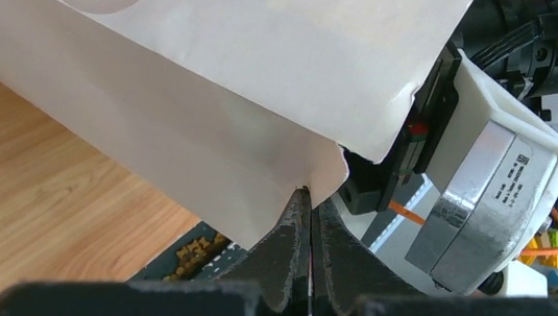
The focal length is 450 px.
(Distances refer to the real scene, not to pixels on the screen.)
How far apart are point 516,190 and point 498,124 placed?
22 millimetres

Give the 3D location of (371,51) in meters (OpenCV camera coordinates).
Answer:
(0.025, -0.028, 0.116)

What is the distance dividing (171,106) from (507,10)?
143 mm

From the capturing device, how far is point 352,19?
0.400 feet

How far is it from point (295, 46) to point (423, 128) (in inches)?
2.95

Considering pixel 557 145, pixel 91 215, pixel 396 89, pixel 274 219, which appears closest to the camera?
pixel 396 89

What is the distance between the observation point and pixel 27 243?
0.310 metres

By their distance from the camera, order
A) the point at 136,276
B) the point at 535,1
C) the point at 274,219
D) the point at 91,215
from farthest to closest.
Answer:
the point at 136,276 > the point at 91,215 > the point at 535,1 > the point at 274,219

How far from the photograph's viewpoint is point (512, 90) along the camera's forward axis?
0.188 meters

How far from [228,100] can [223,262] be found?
29.1 cm

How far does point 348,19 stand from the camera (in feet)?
0.400

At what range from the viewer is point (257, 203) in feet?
0.525

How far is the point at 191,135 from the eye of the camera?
153mm

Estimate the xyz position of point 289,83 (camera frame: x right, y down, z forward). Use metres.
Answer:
(0.003, -0.019, 0.116)

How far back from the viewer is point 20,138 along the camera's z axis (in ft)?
1.005

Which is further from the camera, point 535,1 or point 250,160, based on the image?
point 535,1

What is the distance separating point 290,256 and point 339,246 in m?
0.011

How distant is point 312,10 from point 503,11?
4.11 inches

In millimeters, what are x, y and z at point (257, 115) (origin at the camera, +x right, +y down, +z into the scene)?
(-6, -12, 125)

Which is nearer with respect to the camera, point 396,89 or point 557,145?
point 396,89

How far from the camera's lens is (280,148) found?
130 millimetres

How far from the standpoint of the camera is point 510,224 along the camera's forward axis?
0.410ft
